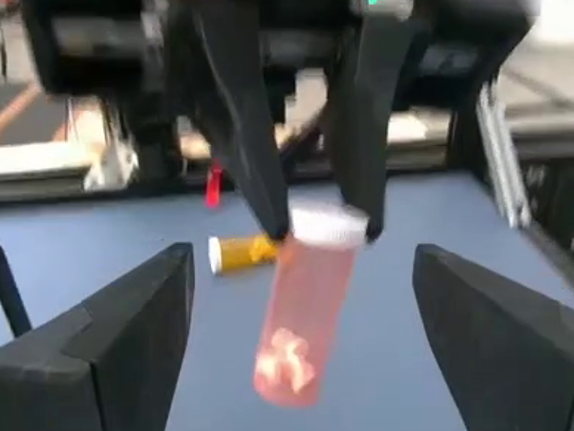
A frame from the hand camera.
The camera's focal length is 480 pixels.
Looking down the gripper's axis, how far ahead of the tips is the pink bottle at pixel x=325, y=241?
2.5 cm
